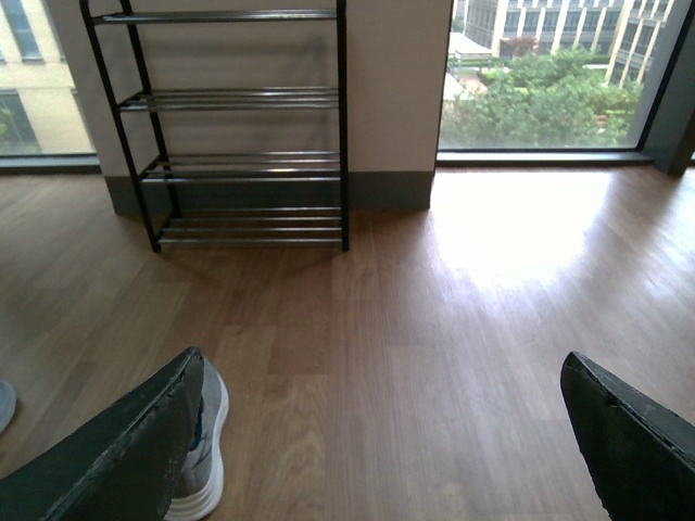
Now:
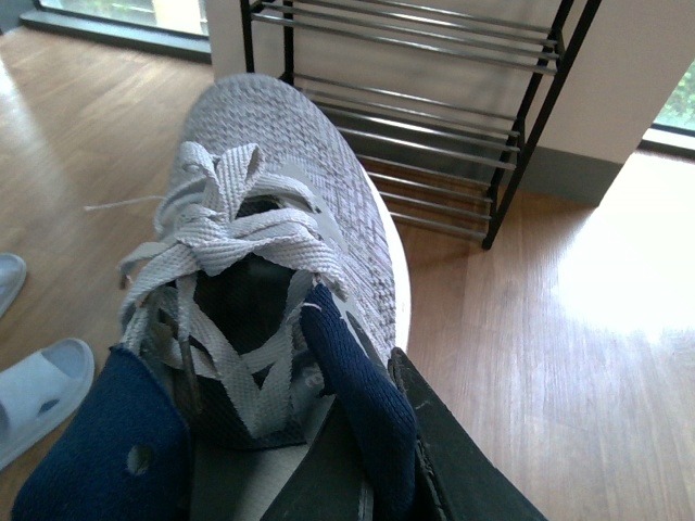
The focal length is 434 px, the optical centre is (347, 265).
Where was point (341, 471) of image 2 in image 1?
on the gripper
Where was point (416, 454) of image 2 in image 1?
on the gripper
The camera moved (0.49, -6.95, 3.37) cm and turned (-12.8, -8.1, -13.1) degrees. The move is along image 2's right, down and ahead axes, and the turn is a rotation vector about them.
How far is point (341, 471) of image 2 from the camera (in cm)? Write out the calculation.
In image 1: it moves with the camera, so can't triangulate
Estimated depth ~ 6.1 cm
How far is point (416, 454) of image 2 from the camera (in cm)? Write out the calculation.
In image 1: it moves with the camera, so can't triangulate
Estimated depth ~ 6.7 cm
